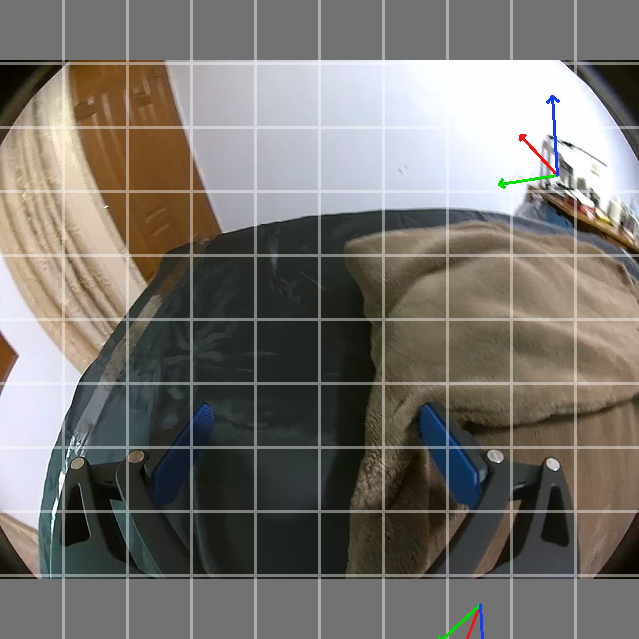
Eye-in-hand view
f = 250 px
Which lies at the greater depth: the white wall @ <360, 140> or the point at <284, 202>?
The point at <284, 202>.
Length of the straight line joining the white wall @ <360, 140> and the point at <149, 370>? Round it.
Approximately 1.37 m.
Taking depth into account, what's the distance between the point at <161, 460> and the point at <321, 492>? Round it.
Approximately 0.08 m.
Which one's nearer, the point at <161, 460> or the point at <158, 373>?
The point at <161, 460>.
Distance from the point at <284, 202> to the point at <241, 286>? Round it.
Approximately 1.27 m.
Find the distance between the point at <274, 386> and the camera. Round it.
Approximately 0.16 m.
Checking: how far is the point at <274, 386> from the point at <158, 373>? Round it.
Approximately 0.12 m.
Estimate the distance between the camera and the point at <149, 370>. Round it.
Approximately 0.19 m.
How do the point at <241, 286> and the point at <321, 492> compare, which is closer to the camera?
The point at <321, 492>.
